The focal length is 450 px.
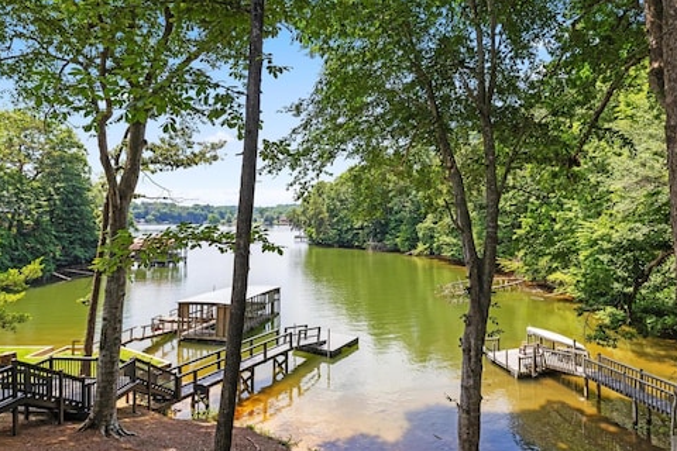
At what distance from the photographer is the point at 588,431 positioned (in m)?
10.9

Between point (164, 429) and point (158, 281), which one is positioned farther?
point (158, 281)

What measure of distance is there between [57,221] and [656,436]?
44421mm

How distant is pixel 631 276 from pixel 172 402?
1106 centimetres

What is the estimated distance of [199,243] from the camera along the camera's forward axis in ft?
12.9

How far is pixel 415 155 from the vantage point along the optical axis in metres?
7.95

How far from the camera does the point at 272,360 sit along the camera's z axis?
1632cm

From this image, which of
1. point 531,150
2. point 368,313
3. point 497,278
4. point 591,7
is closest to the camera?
point 591,7

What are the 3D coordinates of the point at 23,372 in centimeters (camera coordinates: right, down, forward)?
(-564, 264, 848)

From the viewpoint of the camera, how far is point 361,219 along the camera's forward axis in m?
8.11

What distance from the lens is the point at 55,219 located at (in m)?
40.5

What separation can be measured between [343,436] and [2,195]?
35.1 m

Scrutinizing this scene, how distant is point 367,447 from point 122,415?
551 cm

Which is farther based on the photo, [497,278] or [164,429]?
[497,278]

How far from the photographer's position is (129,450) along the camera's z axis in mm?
7449

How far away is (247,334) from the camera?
21674 millimetres

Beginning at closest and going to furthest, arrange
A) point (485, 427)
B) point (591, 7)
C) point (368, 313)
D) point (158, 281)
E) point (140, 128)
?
1. point (591, 7)
2. point (140, 128)
3. point (485, 427)
4. point (368, 313)
5. point (158, 281)

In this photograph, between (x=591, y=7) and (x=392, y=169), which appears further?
(x=392, y=169)

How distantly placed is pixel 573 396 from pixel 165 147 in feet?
45.2

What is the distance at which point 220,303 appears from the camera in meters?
19.8

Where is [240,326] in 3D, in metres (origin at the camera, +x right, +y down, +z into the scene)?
(-0.70, 0.73, 3.31)

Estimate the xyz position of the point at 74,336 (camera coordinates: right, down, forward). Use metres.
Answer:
(-11.31, 4.75, 20.11)

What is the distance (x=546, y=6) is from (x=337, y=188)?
4.39m
